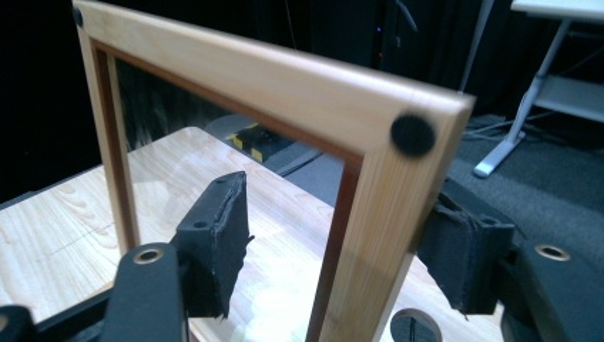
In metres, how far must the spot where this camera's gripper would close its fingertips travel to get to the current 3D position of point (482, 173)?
1.570

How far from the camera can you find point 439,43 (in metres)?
1.798

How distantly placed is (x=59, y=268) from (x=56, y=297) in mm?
44

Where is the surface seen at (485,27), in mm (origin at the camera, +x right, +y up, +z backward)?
(965, 753, -1616)

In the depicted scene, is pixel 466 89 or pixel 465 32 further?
pixel 466 89

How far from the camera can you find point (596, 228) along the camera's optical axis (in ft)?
3.924

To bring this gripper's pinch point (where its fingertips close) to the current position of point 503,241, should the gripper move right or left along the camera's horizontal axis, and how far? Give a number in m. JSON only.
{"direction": "right", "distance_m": 0.036}

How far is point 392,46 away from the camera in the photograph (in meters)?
1.410

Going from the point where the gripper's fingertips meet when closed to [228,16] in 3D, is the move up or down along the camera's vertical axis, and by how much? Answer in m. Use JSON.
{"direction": "up", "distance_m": 0.646}

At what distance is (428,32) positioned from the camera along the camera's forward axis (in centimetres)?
170.8

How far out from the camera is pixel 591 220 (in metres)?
1.230

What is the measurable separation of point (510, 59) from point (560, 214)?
2.795ft

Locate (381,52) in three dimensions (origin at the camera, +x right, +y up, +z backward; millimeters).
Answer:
(375, 560, -1454)

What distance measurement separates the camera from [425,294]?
0.343 meters

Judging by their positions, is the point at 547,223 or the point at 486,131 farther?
the point at 486,131

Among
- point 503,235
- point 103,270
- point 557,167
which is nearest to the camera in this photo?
point 503,235

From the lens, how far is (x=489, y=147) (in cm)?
163.2

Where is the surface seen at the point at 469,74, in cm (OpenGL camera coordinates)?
(97.6, 55.9, -178.9)

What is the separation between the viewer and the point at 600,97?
133.2 cm

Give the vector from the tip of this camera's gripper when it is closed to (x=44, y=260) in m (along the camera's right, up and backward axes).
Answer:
(-0.338, -0.108, -0.282)

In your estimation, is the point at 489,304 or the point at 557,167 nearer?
the point at 489,304

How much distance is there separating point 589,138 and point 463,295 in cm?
209.4

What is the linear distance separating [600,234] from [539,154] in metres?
0.520

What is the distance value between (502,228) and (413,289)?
316 millimetres

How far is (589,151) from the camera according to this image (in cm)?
157.1

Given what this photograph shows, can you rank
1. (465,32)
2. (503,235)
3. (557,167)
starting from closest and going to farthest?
(503,235) < (557,167) < (465,32)

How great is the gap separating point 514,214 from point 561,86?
0.657 meters
